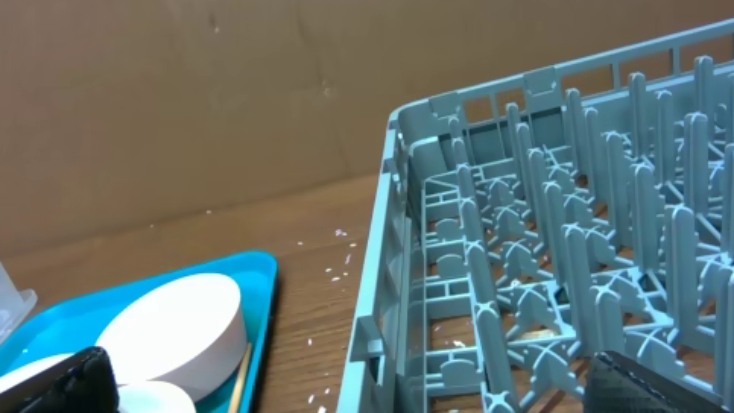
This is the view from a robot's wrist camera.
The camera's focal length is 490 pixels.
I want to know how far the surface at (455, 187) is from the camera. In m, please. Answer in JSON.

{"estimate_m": 0.501}

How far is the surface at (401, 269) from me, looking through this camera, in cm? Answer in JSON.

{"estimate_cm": 32.8}

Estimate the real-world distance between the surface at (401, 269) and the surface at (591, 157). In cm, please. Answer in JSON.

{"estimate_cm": 21.6}

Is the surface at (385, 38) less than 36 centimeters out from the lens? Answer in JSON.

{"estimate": false}

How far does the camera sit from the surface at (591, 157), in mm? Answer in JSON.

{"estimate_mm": 430}

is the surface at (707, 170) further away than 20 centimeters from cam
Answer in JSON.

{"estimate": true}

